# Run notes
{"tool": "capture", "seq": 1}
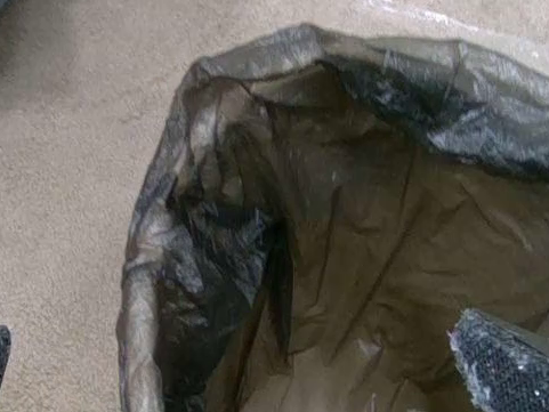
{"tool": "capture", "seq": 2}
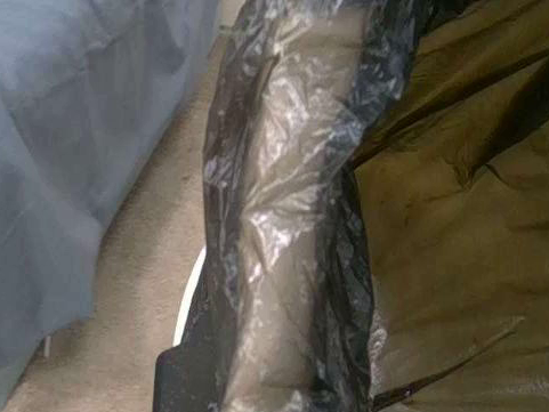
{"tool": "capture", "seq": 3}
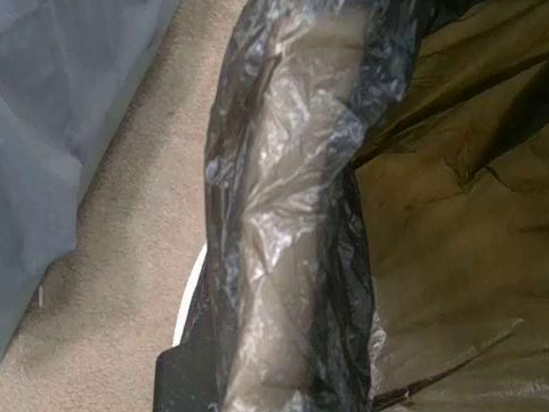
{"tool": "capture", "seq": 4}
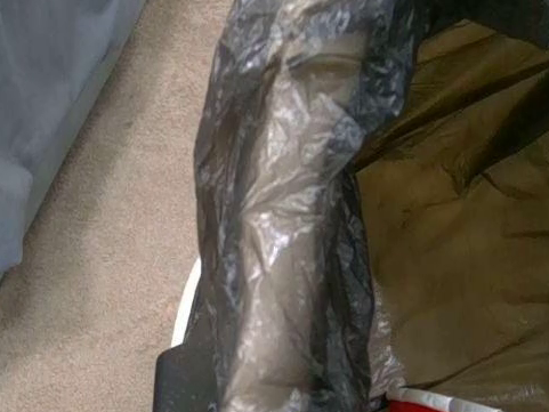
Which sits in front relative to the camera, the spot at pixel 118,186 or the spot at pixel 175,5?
spot at pixel 118,186
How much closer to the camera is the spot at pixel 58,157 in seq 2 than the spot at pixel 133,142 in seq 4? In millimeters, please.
298
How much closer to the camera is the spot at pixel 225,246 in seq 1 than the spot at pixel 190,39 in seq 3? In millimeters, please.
692
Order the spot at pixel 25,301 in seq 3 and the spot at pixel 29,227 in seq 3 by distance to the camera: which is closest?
spot at pixel 29,227 in seq 3
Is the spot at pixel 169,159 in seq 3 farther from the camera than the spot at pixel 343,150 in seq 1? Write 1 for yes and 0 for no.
1
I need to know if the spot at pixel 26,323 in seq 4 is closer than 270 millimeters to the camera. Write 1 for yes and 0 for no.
0
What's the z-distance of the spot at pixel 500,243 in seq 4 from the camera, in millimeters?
257
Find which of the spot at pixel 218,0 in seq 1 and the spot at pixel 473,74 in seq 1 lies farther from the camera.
spot at pixel 218,0 in seq 1
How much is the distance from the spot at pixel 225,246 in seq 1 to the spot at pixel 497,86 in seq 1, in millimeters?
142
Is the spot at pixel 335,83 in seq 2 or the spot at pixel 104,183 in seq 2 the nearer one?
spot at pixel 335,83 in seq 2
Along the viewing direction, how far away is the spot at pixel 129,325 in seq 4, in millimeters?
592
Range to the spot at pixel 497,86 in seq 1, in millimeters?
284
